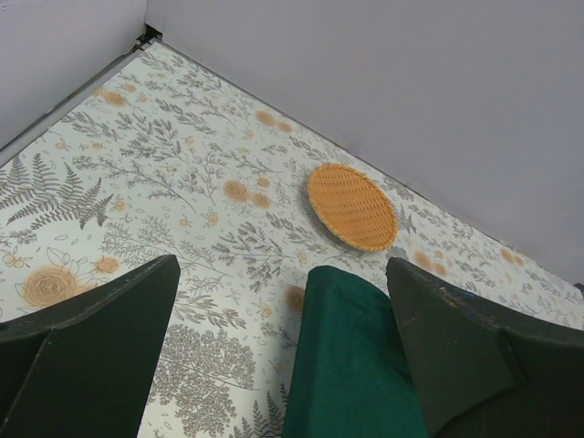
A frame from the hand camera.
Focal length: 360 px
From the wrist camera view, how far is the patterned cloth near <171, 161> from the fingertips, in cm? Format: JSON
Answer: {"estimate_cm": 39.9}
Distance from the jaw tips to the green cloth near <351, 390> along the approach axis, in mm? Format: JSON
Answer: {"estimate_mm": 20}
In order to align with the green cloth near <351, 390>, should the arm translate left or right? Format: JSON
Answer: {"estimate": "right"}
